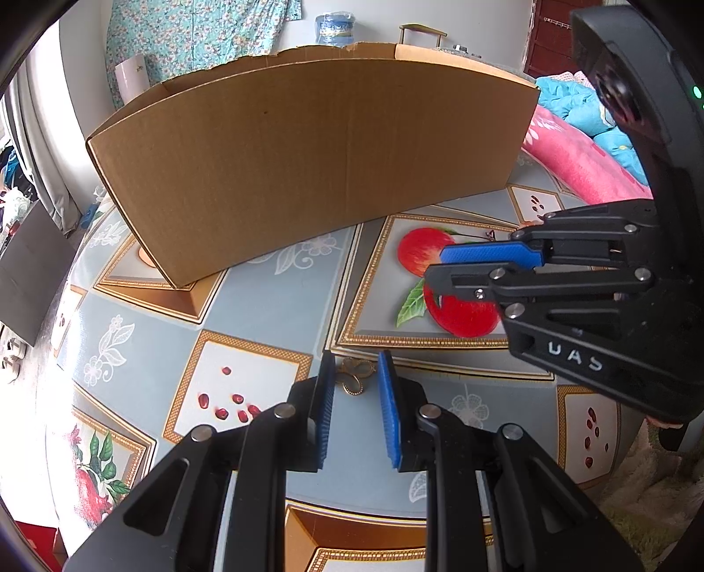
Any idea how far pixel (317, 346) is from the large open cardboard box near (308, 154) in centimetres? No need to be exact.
about 10 cm
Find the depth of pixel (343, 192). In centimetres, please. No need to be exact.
about 15 cm
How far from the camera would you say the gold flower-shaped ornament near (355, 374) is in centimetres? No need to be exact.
about 12 cm
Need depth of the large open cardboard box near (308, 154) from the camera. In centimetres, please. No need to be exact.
about 12 cm
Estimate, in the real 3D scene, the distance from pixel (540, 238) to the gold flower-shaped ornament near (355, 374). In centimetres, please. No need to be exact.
about 12 cm
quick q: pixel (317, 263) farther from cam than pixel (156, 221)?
yes
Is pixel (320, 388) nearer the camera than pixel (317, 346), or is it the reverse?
pixel (320, 388)
